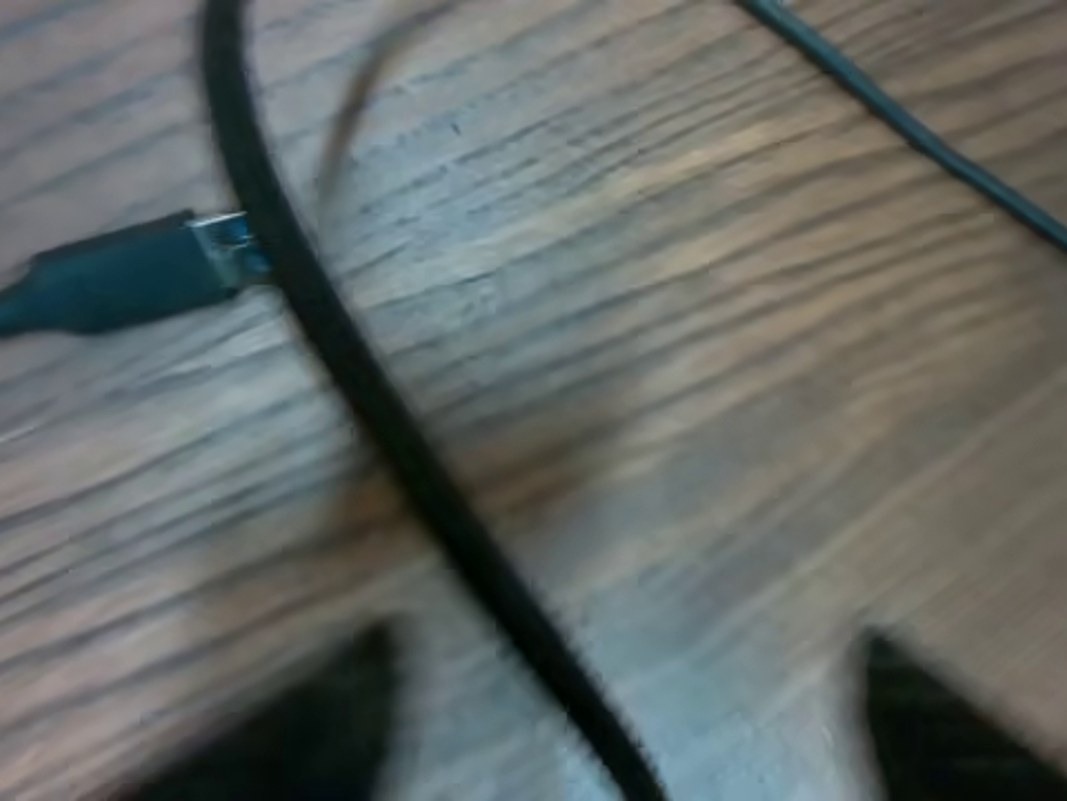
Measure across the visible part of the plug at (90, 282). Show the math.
Physical span ~ 1.5 cm
Opposite edges: (79, 241), (103, 329)
Span in the image = sqrt((103 - 79)**2 + (329 - 241)**2) = 91 px
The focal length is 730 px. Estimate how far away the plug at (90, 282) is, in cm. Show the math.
Distance = focal length * physical span / span in the image = 730 * 1.5 / 91 = 12.0 cm
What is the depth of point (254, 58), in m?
0.127
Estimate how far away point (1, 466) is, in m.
0.118
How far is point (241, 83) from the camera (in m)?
0.127
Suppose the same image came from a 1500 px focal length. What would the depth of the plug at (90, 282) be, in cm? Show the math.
Distance = focal length * physical span / span in the image = 1500 * 1.5 / 91 = 24.7 cm
